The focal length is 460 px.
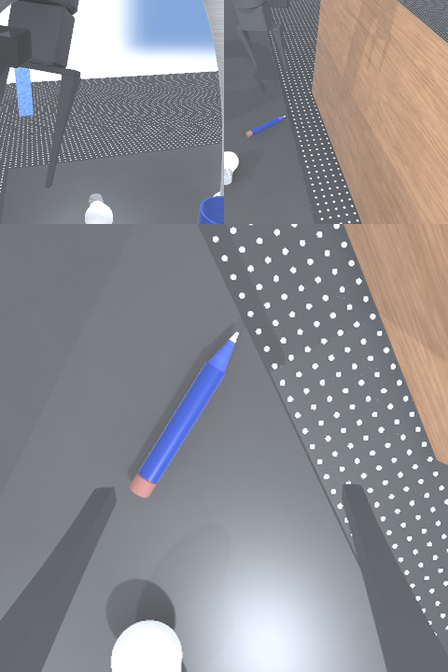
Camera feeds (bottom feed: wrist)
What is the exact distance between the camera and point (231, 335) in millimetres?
307

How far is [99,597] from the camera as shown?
0.337 meters

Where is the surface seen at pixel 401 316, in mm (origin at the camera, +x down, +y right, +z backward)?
(-247, 334, -847)

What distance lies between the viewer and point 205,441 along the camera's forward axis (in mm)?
320

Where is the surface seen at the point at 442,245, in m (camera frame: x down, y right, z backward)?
(-0.286, 0.308, -0.630)

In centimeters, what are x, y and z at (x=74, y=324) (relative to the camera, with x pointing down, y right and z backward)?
(-7.8, -9.4, -29.9)

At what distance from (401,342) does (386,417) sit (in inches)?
6.47

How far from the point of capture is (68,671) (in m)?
0.346

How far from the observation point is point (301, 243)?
2.939ft

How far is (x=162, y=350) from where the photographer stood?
1.003ft

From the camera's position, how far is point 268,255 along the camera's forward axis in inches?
35.29

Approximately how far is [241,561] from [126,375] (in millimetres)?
155

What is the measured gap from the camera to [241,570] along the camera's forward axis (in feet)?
1.118

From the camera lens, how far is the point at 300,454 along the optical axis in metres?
0.327
